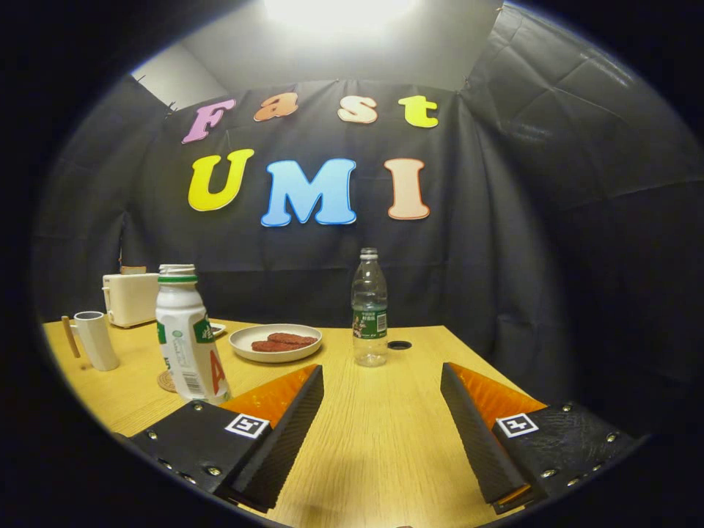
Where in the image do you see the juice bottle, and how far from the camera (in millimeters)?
(188, 337), 159 millimeters

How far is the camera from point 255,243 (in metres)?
0.90

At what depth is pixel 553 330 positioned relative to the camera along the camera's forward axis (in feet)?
1.59

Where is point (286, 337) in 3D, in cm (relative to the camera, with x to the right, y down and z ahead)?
(-15.4, 18.9, 51.3)

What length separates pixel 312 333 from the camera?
0.55 meters

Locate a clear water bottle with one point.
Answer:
[370,307]

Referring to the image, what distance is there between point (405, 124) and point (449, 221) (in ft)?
1.95

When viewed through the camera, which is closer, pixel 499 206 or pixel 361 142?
pixel 499 206

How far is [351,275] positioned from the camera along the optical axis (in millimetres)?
895

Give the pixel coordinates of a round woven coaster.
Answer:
[166,380]

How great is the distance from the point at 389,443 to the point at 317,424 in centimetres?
8.7

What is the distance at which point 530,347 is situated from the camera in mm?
551

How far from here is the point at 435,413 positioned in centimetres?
21.6

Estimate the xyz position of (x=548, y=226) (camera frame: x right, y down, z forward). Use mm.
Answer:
(563, -134, 520)

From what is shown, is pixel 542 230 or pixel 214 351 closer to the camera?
pixel 214 351

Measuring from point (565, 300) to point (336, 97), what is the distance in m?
1.38

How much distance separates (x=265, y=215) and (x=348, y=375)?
30.45 inches

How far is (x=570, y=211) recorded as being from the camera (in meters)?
0.43

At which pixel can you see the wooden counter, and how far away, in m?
(381, 439), 0.179 m

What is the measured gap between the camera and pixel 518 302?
2.073ft

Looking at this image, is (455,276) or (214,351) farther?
(455,276)

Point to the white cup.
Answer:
(97, 339)
